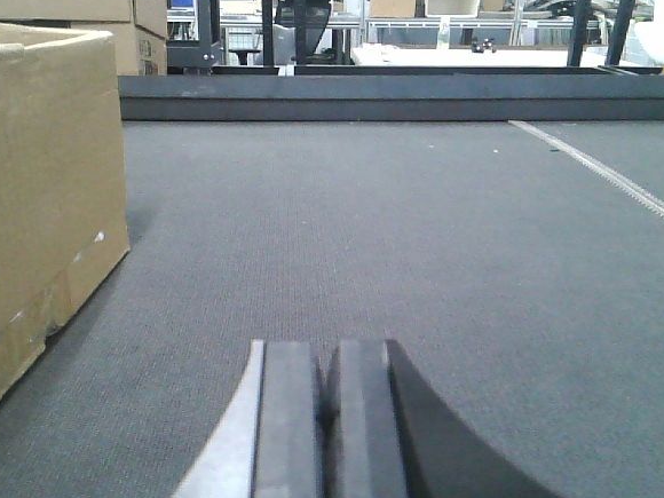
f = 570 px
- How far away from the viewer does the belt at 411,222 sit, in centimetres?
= 58.4
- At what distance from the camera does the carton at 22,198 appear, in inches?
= 12.8
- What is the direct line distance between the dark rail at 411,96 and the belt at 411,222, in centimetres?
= 47.7
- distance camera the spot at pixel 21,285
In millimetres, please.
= 334
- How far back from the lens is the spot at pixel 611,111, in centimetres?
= 104.8
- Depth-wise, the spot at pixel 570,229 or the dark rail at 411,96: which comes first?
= spot at pixel 570,229
